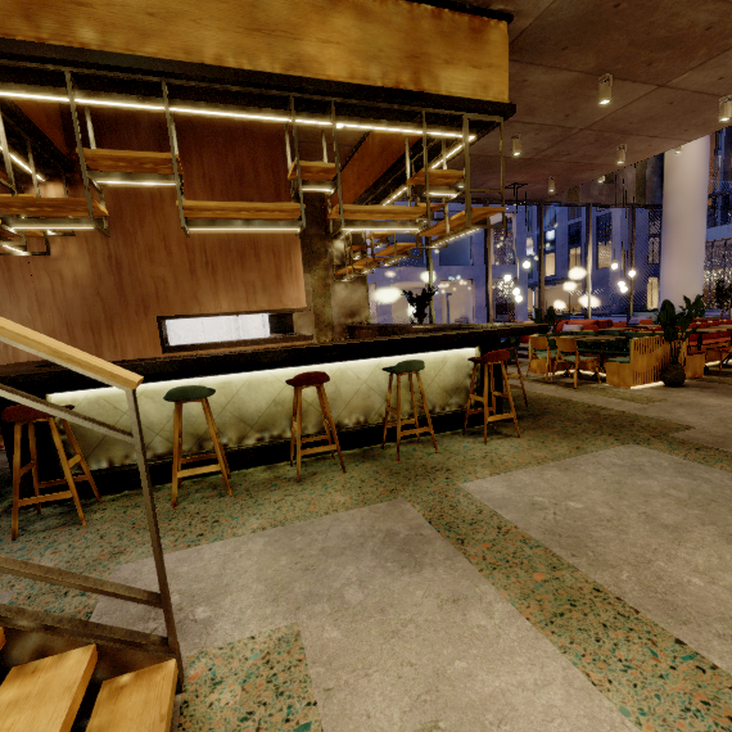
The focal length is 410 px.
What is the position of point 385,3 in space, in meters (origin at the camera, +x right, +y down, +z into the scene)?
(0.21, -3.59, 4.19)

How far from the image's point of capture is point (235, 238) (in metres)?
6.44

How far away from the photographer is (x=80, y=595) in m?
2.38

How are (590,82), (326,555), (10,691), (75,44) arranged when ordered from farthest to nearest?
1. (590,82)
2. (75,44)
3. (326,555)
4. (10,691)

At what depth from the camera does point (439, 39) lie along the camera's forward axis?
4.40 metres

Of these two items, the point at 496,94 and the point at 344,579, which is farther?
the point at 496,94

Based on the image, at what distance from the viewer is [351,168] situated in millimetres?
8439

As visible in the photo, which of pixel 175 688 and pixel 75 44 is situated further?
pixel 75 44

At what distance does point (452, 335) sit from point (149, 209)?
186 inches

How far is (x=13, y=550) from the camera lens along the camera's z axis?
2978mm

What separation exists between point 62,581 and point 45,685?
1.03 ft

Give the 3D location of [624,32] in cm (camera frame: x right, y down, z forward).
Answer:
(314, -402, 497)

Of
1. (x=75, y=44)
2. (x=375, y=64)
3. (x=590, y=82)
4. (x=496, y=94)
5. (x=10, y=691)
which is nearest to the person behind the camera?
(x=10, y=691)

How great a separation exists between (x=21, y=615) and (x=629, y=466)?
13.2ft

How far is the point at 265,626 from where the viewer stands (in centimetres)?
199

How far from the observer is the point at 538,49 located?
522 centimetres

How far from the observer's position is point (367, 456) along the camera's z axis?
428cm

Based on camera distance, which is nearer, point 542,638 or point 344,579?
point 542,638

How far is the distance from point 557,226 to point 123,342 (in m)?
53.4

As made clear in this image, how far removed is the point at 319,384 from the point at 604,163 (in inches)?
386

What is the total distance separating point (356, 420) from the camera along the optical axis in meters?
4.66

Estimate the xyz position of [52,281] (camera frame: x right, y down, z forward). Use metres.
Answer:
(-4.22, -1.12, 5.79)

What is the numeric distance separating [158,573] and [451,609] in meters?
1.34
